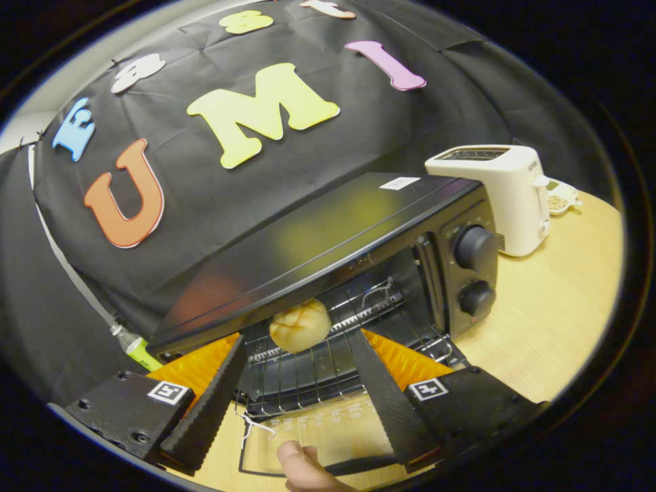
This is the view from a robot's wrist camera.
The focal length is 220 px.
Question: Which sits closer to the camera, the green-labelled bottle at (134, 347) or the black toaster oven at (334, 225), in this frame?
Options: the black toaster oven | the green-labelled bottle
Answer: the black toaster oven

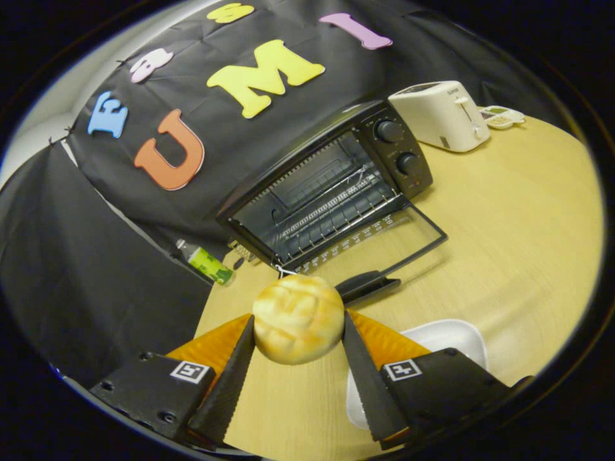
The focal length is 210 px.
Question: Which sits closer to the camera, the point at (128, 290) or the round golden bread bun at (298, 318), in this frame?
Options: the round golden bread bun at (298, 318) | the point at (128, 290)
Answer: the round golden bread bun at (298, 318)

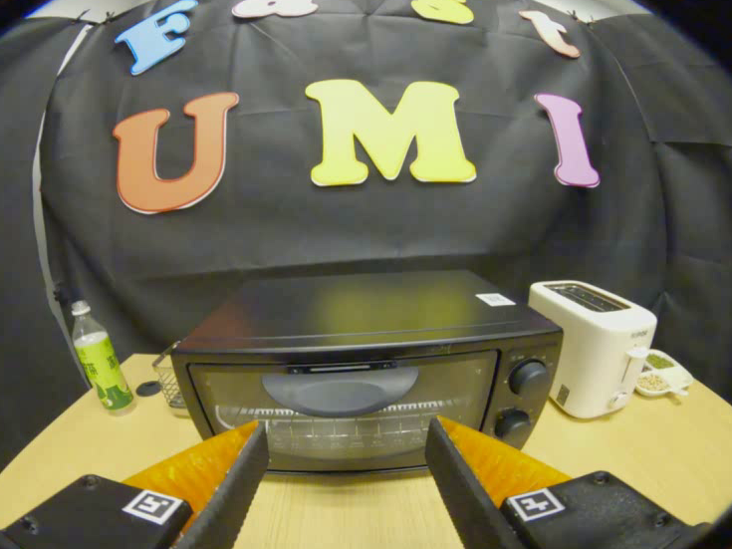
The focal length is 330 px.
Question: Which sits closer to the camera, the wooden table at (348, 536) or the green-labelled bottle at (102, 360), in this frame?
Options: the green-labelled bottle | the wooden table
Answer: the wooden table

